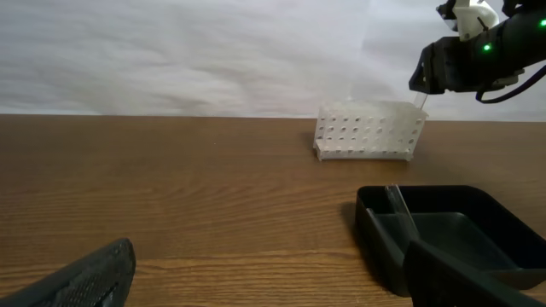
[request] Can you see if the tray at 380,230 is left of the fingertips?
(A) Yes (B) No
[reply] (B)
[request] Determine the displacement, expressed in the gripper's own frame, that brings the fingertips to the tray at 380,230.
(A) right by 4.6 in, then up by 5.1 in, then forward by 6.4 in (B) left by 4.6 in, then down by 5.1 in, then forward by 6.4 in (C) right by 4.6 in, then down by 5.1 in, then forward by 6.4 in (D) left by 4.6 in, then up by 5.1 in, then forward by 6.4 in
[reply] (C)
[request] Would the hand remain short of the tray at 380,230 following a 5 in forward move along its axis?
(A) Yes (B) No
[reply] (A)
